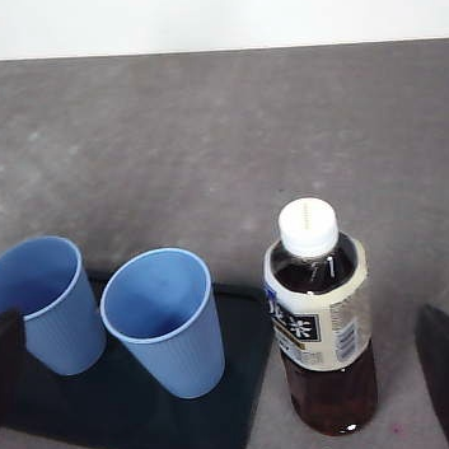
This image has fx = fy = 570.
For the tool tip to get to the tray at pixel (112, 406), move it 88 millimeters to the left, 265 millimeters down and 270 millimeters forward.
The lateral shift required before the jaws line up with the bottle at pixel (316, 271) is 52 millimeters to the right.
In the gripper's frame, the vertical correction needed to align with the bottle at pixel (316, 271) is 84 millimeters down.
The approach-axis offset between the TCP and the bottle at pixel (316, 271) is 172 millimeters.
